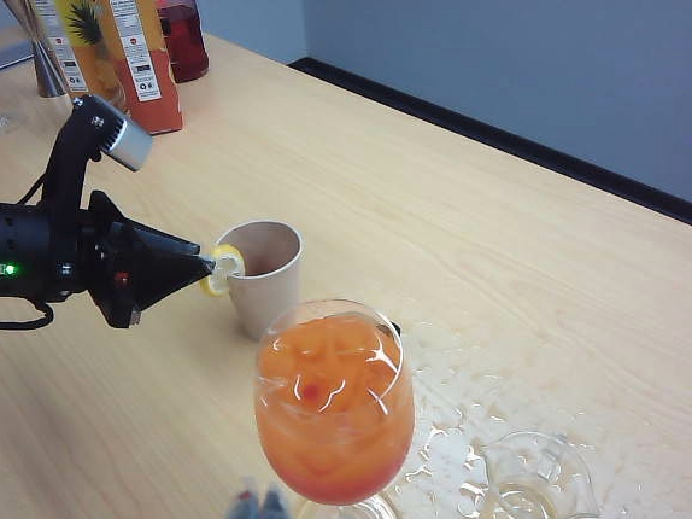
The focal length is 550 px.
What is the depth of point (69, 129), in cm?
31.5
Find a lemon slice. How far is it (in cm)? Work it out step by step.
Position in the image: (229, 262)
Edges: (215, 296), (233, 247)
Apparent size = sqrt((233 - 215)**2 + (296 - 247)**2) = 52 px
Physical size ~ 4.1 cm
Distance from the camera = focal length * physical size / apparent size = 550 * 4.1 / 52 = 43.4 cm
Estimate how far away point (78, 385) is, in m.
0.48
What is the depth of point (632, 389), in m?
0.44
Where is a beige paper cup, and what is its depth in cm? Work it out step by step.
Position in the image: (264, 292)
Edges: (229, 286), (298, 269)
Apparent size = sqrt((298 - 229)**2 + (286 - 269)**2) = 71 px
Physical size ~ 5.7 cm
Distance from the camera = focal length * physical size / apparent size = 550 * 5.7 / 71 = 44.2 cm
